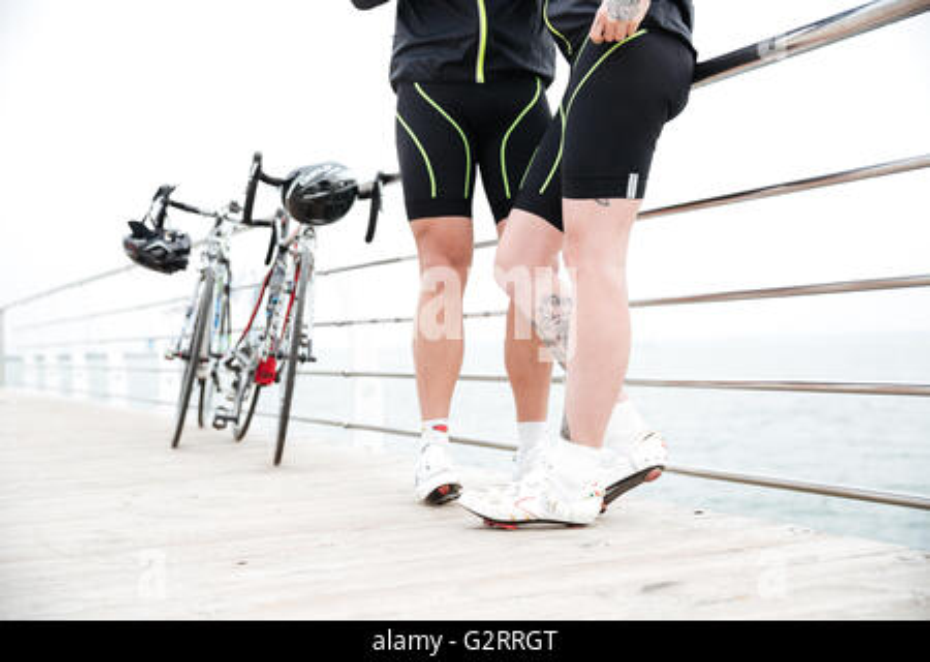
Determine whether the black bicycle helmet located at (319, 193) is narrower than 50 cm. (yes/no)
Yes

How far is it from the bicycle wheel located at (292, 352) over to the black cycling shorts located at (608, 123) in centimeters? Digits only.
149

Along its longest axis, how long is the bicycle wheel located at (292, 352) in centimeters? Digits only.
63

